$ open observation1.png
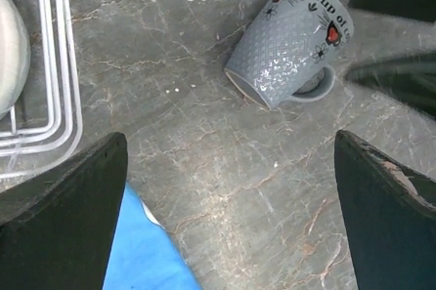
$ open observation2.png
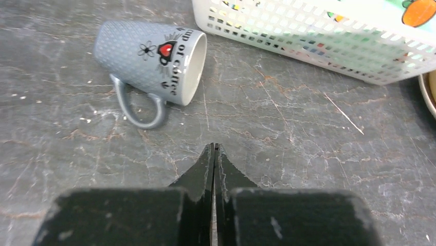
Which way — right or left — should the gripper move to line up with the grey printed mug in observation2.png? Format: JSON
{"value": "left"}

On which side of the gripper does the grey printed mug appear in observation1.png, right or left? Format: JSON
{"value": "right"}

